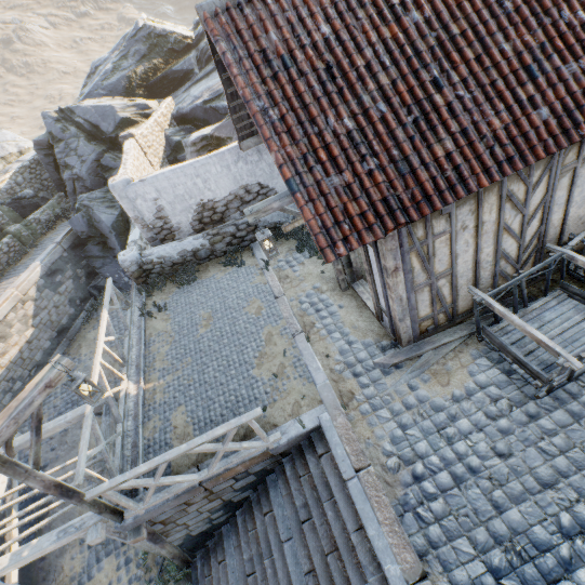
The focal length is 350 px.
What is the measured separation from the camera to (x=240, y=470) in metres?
6.46

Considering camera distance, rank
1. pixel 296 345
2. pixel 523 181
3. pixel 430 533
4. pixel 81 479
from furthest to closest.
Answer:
pixel 296 345
pixel 81 479
pixel 523 181
pixel 430 533

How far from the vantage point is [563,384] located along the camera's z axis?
5.46 metres

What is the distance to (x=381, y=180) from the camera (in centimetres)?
482

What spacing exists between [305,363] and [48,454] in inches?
425

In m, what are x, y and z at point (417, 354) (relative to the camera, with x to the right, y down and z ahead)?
(2.37, 1.15, 6.62)

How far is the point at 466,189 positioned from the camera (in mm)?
4852

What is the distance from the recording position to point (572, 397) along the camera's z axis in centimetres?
541

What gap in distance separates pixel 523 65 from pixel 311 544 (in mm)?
8096

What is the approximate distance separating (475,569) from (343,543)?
1.78 meters

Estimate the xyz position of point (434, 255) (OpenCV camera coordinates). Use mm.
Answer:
(2294, -604, 5599)

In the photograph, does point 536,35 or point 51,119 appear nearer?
point 536,35

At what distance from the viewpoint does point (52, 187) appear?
20404 millimetres

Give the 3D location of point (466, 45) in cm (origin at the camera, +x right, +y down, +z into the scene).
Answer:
(259, -368, 501)

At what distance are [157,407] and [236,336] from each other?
2314mm

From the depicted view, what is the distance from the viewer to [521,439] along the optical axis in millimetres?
5245

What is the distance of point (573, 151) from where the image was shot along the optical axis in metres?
5.23

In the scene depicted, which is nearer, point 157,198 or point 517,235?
point 517,235

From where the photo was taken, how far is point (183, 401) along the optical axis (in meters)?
7.71

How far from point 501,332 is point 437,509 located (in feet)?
10.5

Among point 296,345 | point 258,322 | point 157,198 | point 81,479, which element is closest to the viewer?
point 81,479

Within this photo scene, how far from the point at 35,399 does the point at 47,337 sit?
516 inches

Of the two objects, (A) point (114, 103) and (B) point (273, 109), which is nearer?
(B) point (273, 109)
